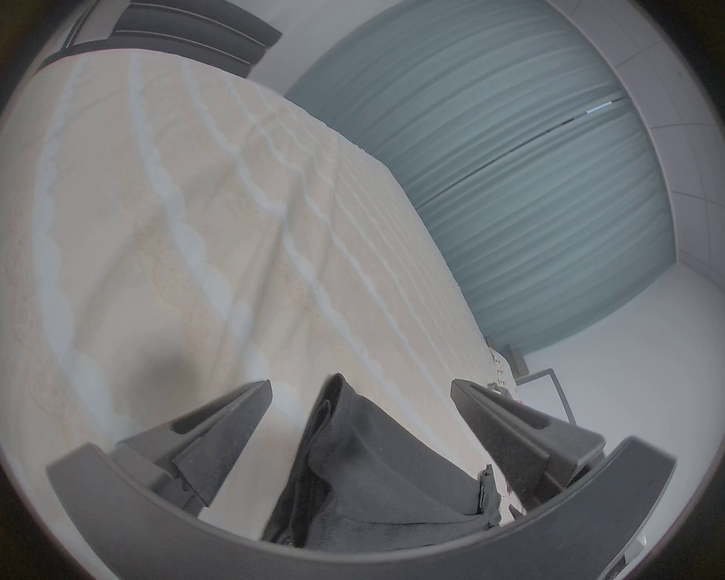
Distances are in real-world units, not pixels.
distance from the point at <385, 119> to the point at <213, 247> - 70 in
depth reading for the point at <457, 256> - 57 in
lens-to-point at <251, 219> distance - 5 in
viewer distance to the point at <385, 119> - 49 in
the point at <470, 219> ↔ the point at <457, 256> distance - 12 in
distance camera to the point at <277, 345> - 4 in
